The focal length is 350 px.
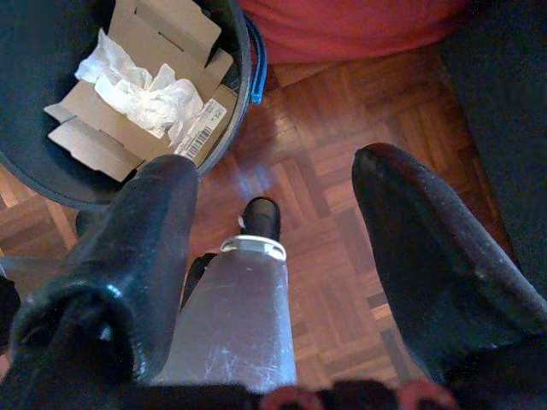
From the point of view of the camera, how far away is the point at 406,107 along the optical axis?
1.981ft

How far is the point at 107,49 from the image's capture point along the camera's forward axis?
18.31 inches

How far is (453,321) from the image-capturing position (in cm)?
6.0

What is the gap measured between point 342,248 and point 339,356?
0.711 feet

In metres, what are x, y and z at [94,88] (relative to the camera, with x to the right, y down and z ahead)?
(-0.245, -0.161, 0.472)

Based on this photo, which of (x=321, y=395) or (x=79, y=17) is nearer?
(x=321, y=395)

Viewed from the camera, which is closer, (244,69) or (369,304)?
(244,69)

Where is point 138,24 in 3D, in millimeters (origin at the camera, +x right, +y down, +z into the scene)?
(-171, -231, 437)

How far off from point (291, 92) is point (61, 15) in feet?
1.155

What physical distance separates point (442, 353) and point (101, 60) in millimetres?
540

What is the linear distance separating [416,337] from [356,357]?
2.187 feet

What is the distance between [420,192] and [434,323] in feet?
0.082

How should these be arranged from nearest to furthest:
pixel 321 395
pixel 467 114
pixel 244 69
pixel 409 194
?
pixel 321 395
pixel 409 194
pixel 244 69
pixel 467 114

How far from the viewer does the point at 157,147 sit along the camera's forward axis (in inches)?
19.28

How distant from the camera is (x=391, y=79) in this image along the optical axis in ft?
1.962

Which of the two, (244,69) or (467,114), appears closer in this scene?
(244,69)

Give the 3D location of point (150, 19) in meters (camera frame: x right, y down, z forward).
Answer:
(-0.150, -0.232, 0.425)

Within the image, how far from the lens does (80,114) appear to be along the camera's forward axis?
460 mm

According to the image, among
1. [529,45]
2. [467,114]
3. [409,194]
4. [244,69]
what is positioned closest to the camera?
[409,194]

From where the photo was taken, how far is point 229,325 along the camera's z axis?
6.68 inches

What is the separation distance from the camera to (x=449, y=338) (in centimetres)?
6.2

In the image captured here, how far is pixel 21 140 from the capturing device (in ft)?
1.270

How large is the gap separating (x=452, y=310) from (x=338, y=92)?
59.4 centimetres
